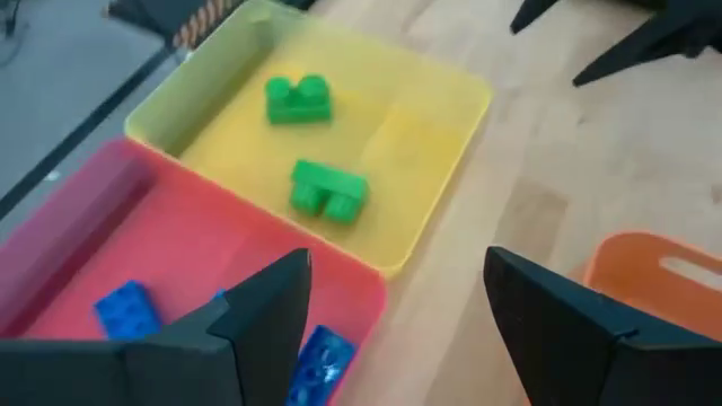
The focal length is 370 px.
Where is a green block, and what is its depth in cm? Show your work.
Location: (297, 105)
Endpoints: (267, 101), (330, 97)
Size in the image = sqrt((330 - 267)^2 + (101 - 97)^2) = 63 px
True size: about 5.9 cm
Depth = focal length * true size / size in the image = 370 * 5.9 / 63 = 34.7 cm
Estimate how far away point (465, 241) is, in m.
0.308
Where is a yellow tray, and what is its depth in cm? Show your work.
Location: (410, 103)
Endpoints: (197, 49), (445, 184)
Size in the image = sqrt((445 - 197)^2 + (184 - 49)^2) = 282 px
True size: about 25.4 cm
Depth = focal length * true size / size in the image = 370 * 25.4 / 282 = 33.3 cm
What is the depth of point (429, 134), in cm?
35.5
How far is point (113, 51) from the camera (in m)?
1.616
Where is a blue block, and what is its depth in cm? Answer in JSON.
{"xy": [124, 309], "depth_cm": 26.7}
